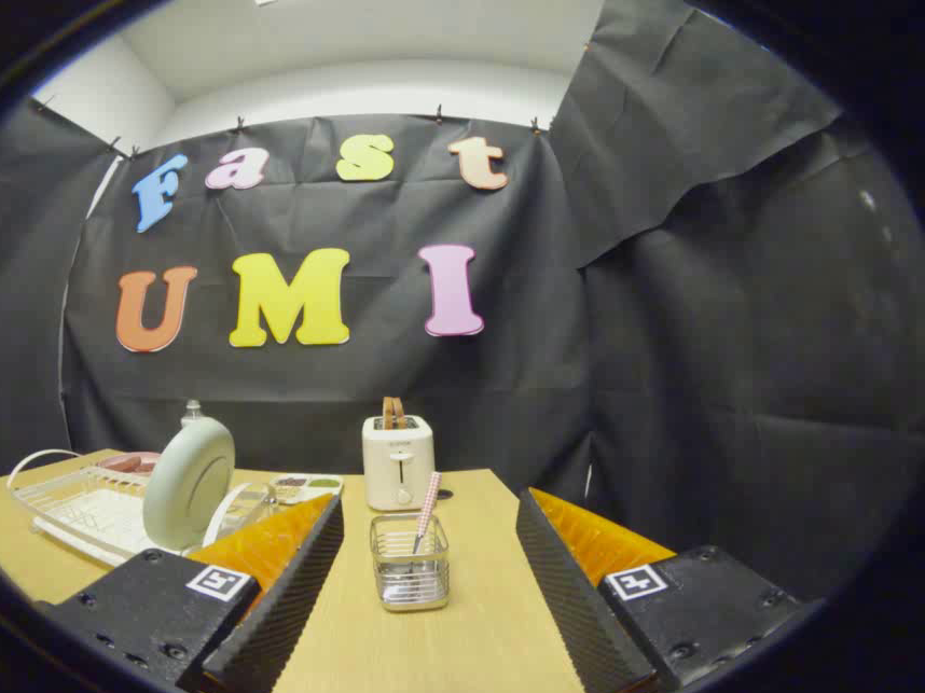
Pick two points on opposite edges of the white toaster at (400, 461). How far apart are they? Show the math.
Real size ≈ 11.9 cm
Opposite edges: (363, 464), (433, 460)
Size in pixels = √((433 - 363)² + (464 - 460)²) = 70 px
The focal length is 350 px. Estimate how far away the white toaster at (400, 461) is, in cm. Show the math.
Distance from the camera = focal length · real size / size in pixels = 350 · 11.9 / 70 = 59.5 cm
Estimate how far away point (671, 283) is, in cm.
60.9
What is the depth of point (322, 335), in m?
0.92
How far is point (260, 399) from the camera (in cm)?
87.3
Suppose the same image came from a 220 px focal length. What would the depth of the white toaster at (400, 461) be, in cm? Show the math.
Distance from the camera = focal length · real size / size in pixels = 220 · 11.9 / 70 = 37.4 cm
